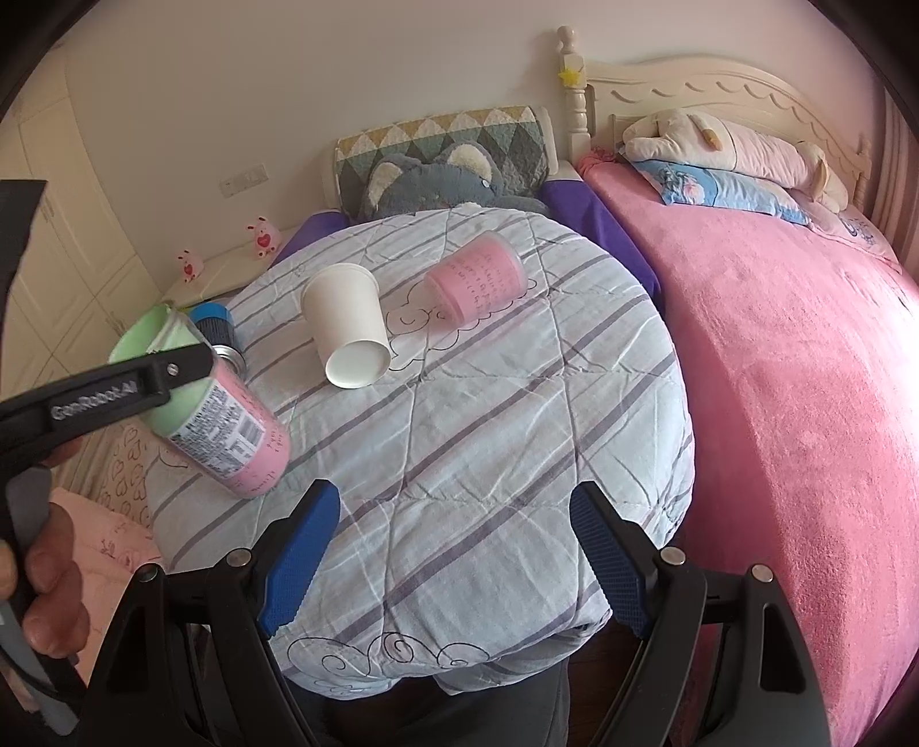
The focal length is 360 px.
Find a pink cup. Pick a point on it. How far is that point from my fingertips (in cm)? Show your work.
Where the fingertips would meet: pixel (455, 492), depth: about 12.9 cm
Pink cup: pixel (480, 278), depth: about 26.6 cm
Ahead = object depth - fingertip depth = 26.6 - 12.9 = 13.7 cm
Right of the fingertips: about 2.1 cm
Down from the fingertips: about -12.6 cm
Total distance = sqrt(ahead^2 + right^2 + down^2) = sqrt(13.7^2 + 2.1^2 + (-12.6)^2) = 18.7 cm
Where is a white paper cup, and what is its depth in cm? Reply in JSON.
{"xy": [339, 301], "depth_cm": 26.5}
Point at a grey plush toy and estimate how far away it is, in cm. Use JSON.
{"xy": [403, 185], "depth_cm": 85.8}
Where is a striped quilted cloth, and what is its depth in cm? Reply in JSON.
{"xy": [454, 572], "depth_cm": 17.5}
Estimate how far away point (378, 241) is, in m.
0.44
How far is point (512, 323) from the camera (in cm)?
29.0
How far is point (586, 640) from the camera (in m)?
0.18
